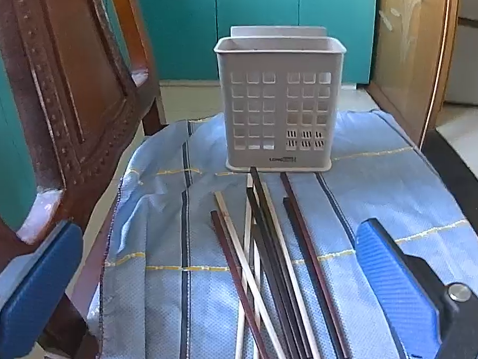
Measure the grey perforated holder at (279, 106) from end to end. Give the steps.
Physical size ≈ 18.0 cm
Edge pixels: (279, 26), (279, 172)
Size in pixels = 172 - 26 = 146 px
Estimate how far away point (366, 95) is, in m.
1.644
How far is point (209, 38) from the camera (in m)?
1.604
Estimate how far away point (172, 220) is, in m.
0.333
